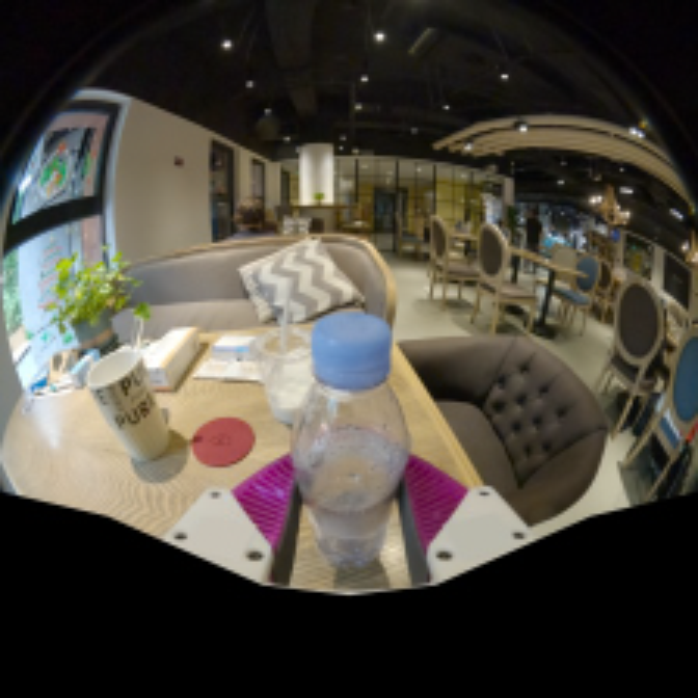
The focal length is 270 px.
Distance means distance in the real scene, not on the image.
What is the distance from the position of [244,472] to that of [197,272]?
1450mm

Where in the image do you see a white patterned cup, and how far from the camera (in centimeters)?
(129, 406), 22.7 centimeters

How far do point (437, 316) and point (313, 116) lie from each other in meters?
3.977

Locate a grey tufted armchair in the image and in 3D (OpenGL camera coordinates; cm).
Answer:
(525, 406), at (45.7, -15.5, -59.5)

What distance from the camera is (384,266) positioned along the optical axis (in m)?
1.153

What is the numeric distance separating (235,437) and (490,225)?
7.750ft

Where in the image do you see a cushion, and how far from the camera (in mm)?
[300,278], 1222 mm

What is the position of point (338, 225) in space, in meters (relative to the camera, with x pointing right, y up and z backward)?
(-0.240, 2.306, -4.810)

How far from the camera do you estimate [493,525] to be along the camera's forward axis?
0.068 metres

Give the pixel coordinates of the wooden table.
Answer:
(95, 475)

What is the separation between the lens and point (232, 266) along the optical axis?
1.378 meters

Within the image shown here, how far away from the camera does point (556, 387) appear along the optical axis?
50.8 centimetres

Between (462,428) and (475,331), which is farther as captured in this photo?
(475,331)

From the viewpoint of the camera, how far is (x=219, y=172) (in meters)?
3.048

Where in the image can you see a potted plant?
(95,297)

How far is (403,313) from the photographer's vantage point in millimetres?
2762

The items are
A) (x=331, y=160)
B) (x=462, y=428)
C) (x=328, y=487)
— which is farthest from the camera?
(x=331, y=160)

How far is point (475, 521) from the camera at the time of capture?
0.073 m

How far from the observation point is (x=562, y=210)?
4.351m

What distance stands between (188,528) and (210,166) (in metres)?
4.023

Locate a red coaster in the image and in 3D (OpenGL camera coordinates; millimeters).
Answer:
[222,444], at (-167, -126, -311)

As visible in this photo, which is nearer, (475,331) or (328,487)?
(328,487)

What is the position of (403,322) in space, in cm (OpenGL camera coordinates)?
(49.7, 23.5, -252.7)
